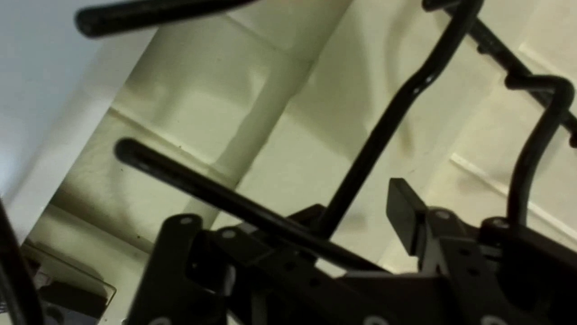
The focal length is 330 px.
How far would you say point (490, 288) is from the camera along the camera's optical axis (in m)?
0.080

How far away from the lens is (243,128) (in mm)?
198

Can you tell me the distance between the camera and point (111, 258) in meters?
0.183

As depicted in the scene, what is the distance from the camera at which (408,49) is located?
193 millimetres

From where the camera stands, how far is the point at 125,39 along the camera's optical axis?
15.3cm

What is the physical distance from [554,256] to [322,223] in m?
0.074

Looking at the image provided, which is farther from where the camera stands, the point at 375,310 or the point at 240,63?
the point at 240,63

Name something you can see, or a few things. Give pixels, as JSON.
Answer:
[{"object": "rail bar", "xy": [383, 131]}]

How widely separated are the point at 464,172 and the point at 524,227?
99mm

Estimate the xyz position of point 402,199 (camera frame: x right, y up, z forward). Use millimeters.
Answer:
(49, -16, 147)

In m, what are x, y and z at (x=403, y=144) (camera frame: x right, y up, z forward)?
(0.066, 0.011, 0.195)

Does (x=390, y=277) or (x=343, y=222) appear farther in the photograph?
(x=343, y=222)

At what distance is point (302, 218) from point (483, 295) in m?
0.064

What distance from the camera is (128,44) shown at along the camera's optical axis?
0.511 feet

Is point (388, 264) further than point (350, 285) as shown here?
Yes

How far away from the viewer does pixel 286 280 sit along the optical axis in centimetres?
8.8

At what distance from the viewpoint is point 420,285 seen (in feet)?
0.300

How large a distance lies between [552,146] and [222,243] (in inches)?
8.91
